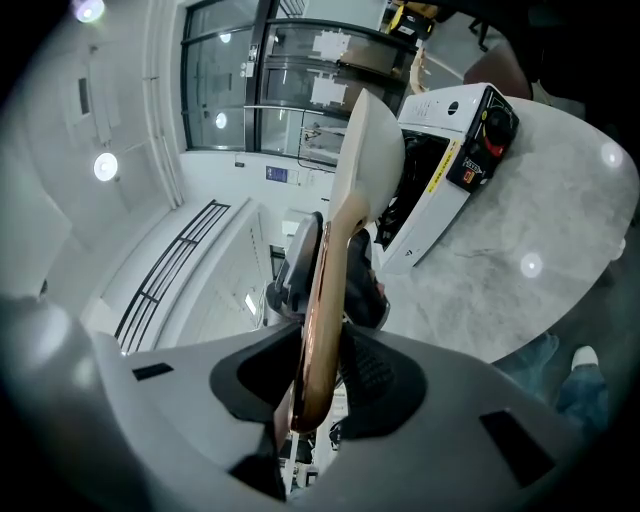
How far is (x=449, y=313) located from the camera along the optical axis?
0.595 feet

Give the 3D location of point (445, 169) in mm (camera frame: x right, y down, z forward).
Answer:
(168, -110, 156)

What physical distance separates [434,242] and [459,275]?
8.6 centimetres

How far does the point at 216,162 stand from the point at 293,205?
2.011m

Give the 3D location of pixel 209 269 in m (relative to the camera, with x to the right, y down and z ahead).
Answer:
(-1.714, 0.286, 2.015)

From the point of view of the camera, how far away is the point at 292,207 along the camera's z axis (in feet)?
10.938

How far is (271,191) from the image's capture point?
10.131ft

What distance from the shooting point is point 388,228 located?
0.936ft

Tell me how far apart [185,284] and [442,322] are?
269.7 centimetres

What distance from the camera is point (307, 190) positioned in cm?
300.2

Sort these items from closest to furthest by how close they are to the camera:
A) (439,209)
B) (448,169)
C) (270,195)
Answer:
(448,169), (439,209), (270,195)

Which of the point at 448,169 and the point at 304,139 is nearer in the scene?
the point at 448,169

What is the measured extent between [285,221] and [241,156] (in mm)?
1650

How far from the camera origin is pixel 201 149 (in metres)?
2.642

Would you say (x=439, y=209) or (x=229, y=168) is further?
(x=229, y=168)

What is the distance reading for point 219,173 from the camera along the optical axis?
282.8 cm

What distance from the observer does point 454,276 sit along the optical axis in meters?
0.189

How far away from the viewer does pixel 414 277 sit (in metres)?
0.288

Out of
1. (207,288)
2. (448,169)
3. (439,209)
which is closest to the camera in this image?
(448,169)

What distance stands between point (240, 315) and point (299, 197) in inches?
141.16

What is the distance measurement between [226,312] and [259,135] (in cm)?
393.4

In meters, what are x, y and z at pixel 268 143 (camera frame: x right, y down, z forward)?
(-1.071, -2.195, 2.622)

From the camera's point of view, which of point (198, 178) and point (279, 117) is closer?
point (279, 117)
